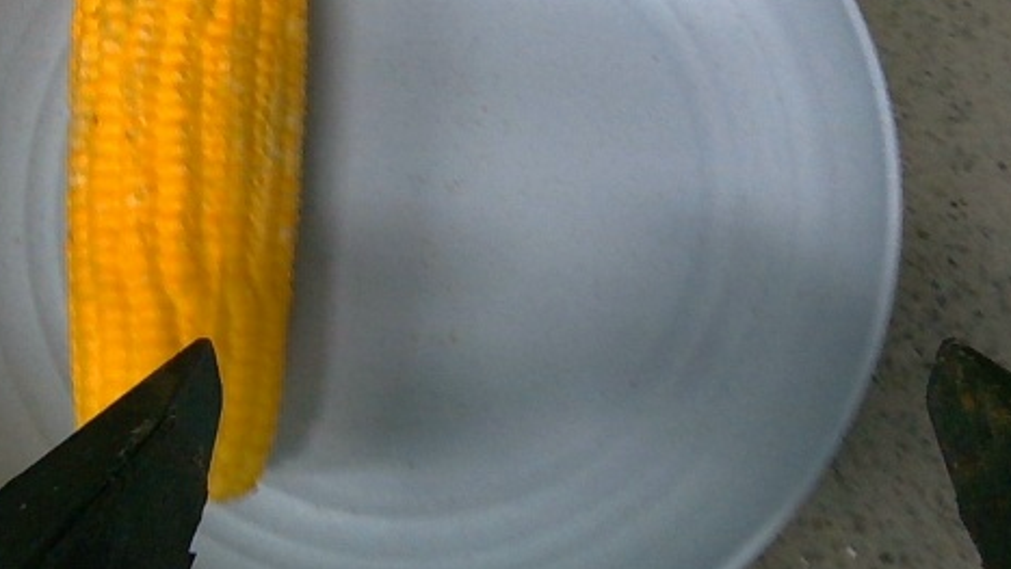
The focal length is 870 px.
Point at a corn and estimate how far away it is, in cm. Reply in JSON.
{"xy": [191, 7], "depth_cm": 17.8}
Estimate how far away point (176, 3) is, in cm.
17.8
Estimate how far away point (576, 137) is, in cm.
21.9
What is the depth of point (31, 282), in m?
0.202
